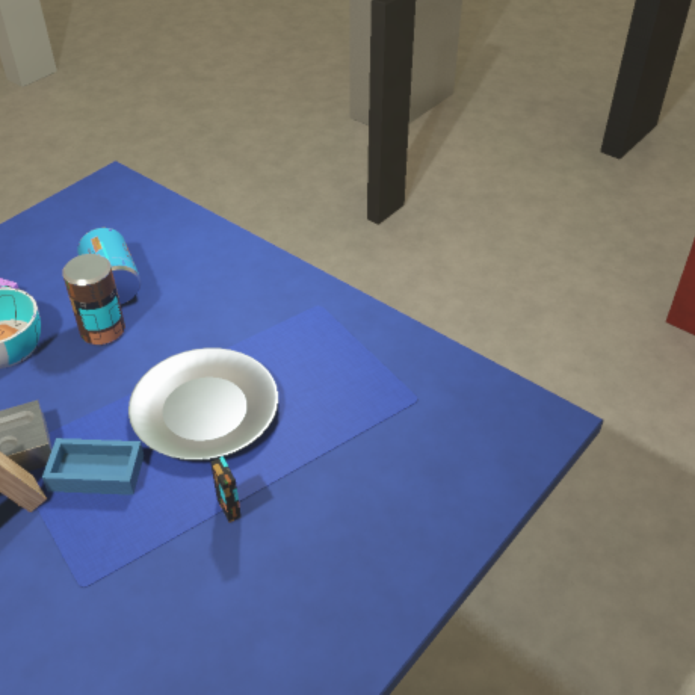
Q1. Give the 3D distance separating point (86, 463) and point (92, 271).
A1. 26.7 centimetres

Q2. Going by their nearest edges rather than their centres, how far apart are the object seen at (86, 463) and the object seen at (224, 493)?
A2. 10.3 centimetres

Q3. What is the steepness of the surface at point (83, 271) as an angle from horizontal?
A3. 0 deg

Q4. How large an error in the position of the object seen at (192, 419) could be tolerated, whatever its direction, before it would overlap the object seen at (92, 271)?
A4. 9.7 centimetres

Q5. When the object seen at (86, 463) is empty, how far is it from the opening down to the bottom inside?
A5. 2.0 centimetres

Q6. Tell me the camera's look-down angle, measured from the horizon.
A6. 45 deg

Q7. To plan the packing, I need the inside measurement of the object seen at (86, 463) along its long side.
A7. 9.2 centimetres

